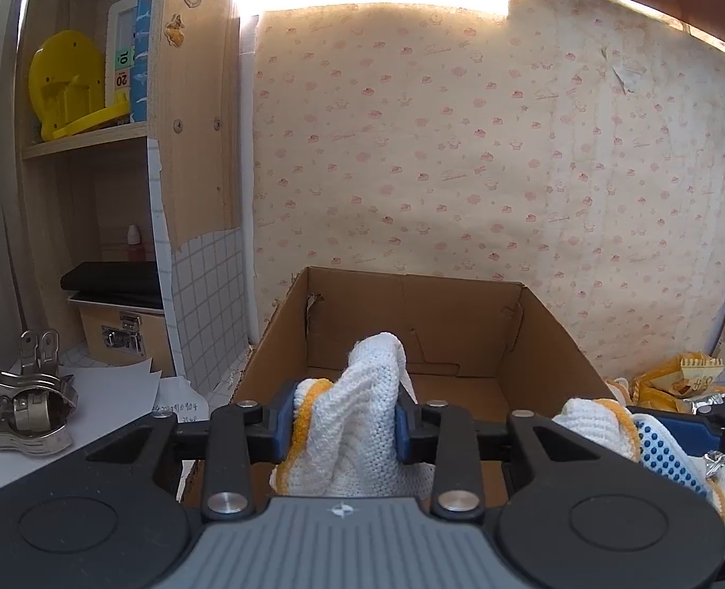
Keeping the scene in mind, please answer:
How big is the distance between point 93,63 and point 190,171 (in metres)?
0.217

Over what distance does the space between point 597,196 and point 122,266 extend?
497 mm

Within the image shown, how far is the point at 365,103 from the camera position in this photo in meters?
0.336

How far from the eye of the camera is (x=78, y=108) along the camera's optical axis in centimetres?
29.9

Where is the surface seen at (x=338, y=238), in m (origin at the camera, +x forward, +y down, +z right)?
(0.390, -0.056, -0.024)

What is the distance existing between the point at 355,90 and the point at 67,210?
0.350 meters

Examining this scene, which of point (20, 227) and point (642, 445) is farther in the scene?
point (20, 227)

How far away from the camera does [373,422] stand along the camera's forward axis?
0.375 ft

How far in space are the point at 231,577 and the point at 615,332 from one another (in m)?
0.457

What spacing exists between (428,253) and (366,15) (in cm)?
24.4

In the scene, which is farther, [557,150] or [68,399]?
[557,150]

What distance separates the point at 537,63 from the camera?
11.46 inches

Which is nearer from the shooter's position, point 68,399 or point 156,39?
point 156,39

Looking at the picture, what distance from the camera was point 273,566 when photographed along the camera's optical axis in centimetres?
4.3

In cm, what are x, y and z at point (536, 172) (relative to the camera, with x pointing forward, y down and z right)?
(33.1, -11.4, 16.5)

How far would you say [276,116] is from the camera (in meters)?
0.352

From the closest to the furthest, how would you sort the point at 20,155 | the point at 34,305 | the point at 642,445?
the point at 642,445 → the point at 20,155 → the point at 34,305

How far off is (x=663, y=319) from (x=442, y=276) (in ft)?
0.914

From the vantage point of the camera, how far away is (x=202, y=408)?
0.323m

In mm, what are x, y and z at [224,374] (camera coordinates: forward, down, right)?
(395, 86, -147)

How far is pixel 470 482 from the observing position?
0.065m

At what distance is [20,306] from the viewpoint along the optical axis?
12.72 inches

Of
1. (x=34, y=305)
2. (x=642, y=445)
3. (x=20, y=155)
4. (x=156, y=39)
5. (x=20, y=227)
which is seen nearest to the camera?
(x=642, y=445)
